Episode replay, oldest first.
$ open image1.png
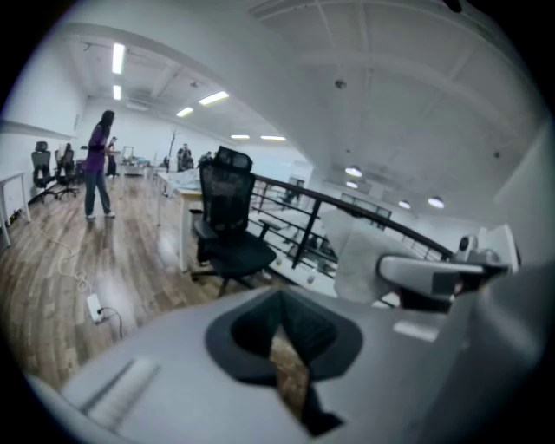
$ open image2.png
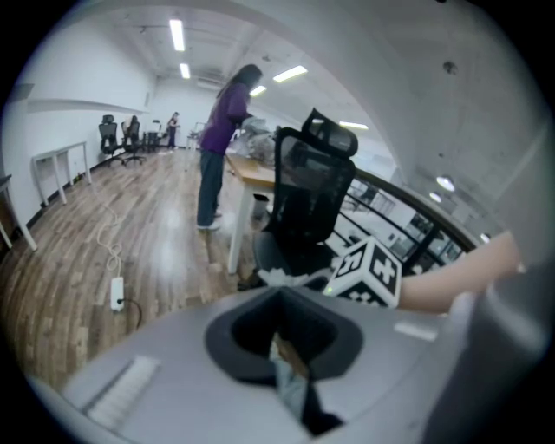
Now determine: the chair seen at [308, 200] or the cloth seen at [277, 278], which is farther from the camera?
Looks like the chair.
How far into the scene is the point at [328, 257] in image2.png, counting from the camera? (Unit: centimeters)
75.9cm.
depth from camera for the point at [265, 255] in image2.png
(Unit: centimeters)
Estimated at 35.8cm.
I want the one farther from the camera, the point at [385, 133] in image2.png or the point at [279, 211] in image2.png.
I think the point at [385, 133] in image2.png.
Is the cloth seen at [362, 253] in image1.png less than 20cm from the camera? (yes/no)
Yes.
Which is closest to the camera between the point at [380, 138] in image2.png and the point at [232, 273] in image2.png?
The point at [232, 273] in image2.png is closer to the camera.
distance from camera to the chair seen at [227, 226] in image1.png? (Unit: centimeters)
It's roughly 105.9cm from the lens.
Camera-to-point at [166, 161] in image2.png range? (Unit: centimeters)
260.7cm, roughly.
